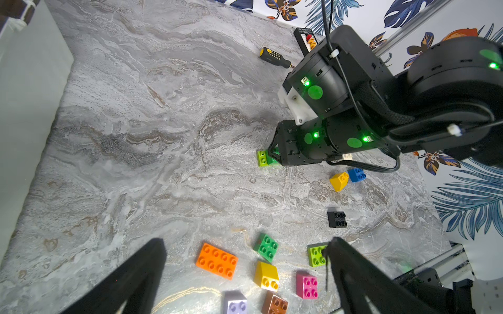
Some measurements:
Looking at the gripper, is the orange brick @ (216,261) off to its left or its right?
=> I'm going with left.
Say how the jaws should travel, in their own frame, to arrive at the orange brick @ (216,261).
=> Go 0.050 m left, 0.191 m down and 0.113 m forward.
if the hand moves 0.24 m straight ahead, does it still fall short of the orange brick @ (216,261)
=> no
